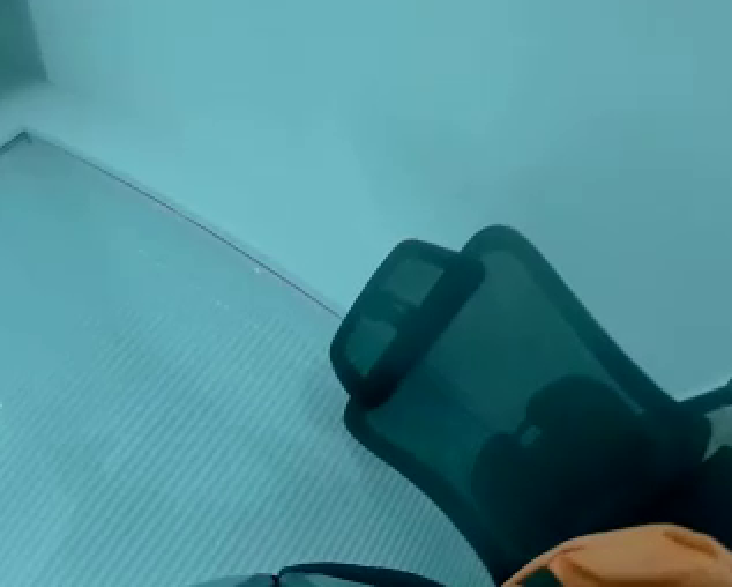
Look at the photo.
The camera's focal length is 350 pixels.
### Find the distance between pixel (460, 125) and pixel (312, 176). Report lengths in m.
approx. 0.332 m

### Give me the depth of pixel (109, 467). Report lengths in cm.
approx. 52.9 cm

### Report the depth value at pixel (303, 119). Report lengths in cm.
approx. 76.2 cm

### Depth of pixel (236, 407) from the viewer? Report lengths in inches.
approx. 28.5 in

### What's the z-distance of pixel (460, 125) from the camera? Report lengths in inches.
approx. 26.1 in

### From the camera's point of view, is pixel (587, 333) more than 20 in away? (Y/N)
Y

